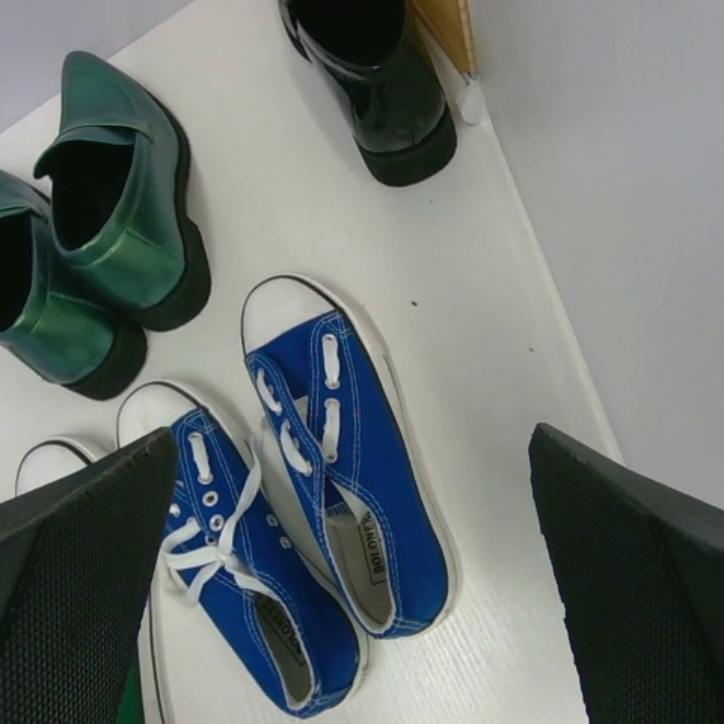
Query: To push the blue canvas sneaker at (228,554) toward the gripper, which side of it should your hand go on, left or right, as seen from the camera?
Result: left
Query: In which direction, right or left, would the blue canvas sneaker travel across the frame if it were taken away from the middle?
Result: left
